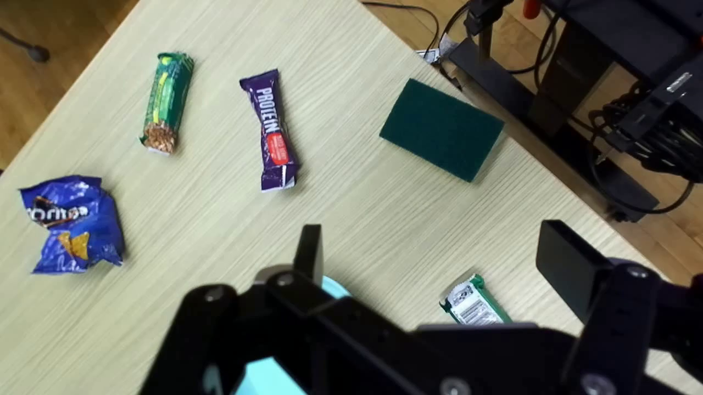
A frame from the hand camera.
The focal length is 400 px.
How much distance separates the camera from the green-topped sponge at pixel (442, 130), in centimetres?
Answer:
Somewhere near 41 centimetres.
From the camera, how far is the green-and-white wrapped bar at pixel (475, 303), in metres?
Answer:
Somewhere near 0.38 metres.
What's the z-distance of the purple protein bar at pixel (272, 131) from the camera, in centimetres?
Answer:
I'd say 45 centimetres.
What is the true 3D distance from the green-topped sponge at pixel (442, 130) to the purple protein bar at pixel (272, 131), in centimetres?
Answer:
Roughly 19 centimetres in a straight line.
